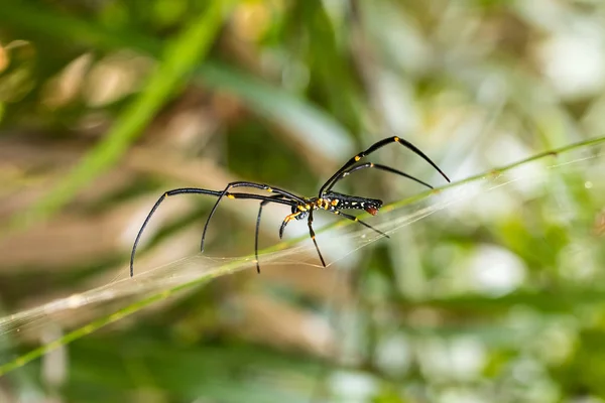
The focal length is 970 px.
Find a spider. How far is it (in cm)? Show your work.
Pixel: (299, 203)
Endpoints: (136, 236), (439, 169)
Size in pixels = √((439 − 136)² + (236 − 169)²) = 310 px
Real size ≈ 10.5 cm
Distance from the camera = focal length × real size ÷ size in pixels = 970 × 10.5 ÷ 310 = 32.9 cm
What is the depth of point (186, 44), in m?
0.397
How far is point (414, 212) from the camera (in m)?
0.296
